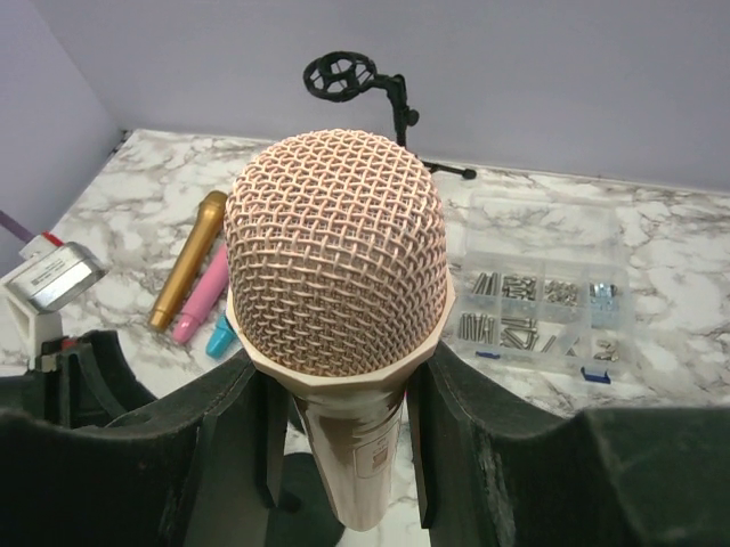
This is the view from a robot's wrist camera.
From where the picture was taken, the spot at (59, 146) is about 792 mm away.
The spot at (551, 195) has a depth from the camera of 675 mm.
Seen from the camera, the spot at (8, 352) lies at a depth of 625 mm.
